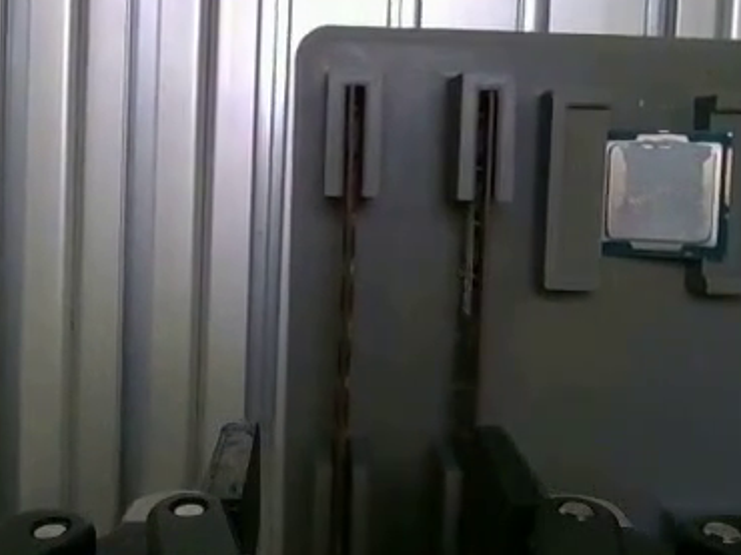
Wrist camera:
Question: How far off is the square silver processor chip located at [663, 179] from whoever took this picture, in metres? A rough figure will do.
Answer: 0.23

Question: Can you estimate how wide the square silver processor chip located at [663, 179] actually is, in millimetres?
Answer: 33

